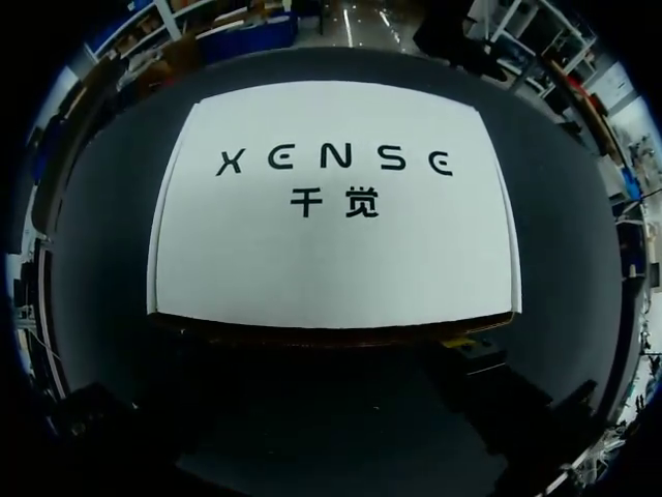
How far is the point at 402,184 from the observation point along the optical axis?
9.8 cm

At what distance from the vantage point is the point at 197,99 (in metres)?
0.154

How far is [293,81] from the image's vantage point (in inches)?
6.24

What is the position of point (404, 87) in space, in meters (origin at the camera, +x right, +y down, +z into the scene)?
(0.064, -0.167, 0.161)

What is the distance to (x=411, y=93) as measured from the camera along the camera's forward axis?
117mm

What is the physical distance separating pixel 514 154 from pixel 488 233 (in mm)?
154

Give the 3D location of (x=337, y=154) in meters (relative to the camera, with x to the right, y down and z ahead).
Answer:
(-0.001, -0.050, 0.100)

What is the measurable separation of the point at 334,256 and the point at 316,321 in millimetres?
27

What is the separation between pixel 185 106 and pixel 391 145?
9.17 inches

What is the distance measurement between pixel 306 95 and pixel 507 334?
0.754 feet

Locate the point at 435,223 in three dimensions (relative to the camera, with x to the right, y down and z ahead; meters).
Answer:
(0.045, -0.016, 0.096)

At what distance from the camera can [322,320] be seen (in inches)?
3.29

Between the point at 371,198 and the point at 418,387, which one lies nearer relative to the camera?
the point at 371,198

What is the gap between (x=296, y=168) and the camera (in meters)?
0.096

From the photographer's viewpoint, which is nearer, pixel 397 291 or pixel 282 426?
pixel 397 291

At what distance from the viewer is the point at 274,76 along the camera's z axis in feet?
0.523

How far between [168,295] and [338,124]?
128 millimetres

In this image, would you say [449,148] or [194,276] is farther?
[449,148]

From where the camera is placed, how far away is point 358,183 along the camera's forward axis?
96mm

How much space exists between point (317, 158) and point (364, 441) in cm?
18.3

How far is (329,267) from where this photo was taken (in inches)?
3.44
